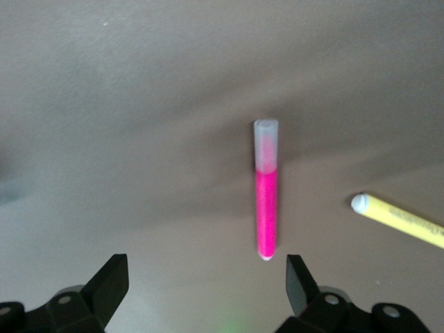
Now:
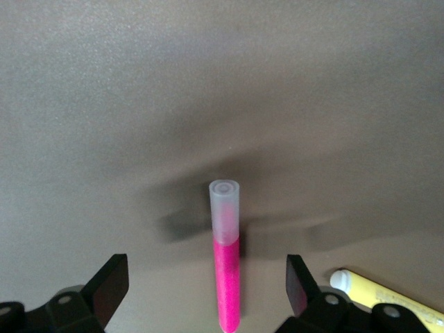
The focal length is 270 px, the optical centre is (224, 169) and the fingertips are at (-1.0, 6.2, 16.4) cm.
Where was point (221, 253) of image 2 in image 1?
[262, 181]
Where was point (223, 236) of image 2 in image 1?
[264, 166]
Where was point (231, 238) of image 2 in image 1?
[271, 167]
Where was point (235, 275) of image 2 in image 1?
[273, 203]
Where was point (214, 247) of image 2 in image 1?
[256, 177]
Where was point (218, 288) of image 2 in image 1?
[259, 216]
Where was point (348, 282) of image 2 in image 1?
[366, 202]
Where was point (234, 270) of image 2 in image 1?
[273, 197]
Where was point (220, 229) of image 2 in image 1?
[262, 159]
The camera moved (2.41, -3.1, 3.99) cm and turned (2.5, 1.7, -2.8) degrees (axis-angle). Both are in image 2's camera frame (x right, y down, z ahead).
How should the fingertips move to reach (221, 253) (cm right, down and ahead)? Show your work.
Same point in image 1: (262, 181)
Lens distortion: small
Corrected for the turn = (262, 181) rotated by (-2.5, -1.7, 2.8) degrees = (253, 194)
Shift in y = 194 - 253 = -59 px
Pixels from centre = 194 - 169 = 25 px
Depth = (focal length * move down - pixels from centre * move ahead) / shift = (270 * (-3.1) - 25 * 3.99) / (-59) = (-837 - 99.75) / (-59) = -936.75 / (-59) = 15.9 cm
Right of the camera = (x - centre x) * depth / focal length = (221 - 224) * 15.9 / 270 = -0.2 cm
Down from the camera = (y - centre y) * depth / focal length = (253 - 169) * 15.9 / 270 = 4.9 cm
Offset = (right, down, depth) - fingertips = (-0.2, 4.9, 15.9) - (-1.0, 6.2, 16.4) = (0.8, -1.3, -0.5) cm
If I closed now, would that point be between the fingertips? maybe
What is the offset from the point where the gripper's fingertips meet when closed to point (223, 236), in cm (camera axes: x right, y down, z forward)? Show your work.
Same point in image 1: (264, 166)
Lens distortion: small
Corrected for the turn = (264, 166) rotated by (-2.5, -1.7, 2.8) degrees = (256, 180)
Shift in y = 180 - 236 = -56 px
Pixels from centre = 180 - 169 = 11 px
Depth = (focal length * move down - pixels from centre * move ahead) / shift = (270 * (-3.1) - 11 * 3.99) / (-56) = (-837 - 43.89) / (-56) = -880.89 / (-56) = 15.7 cm
Right of the camera = (x - centre x) * depth / focal length = (223 - 224) * 15.7 / 270 = -0.1 cm
Down from the camera = (y - centre y) * depth / focal length = (236 - 169) * 15.7 / 270 = 3.9 cm
Offset = (right, down, depth) - fingertips = (-0.1, 3.9, 15.7) - (-1.0, 6.2, 16.4) = (0.9, -2.3, -0.7) cm
If I closed now, would that point be between the fingertips? no
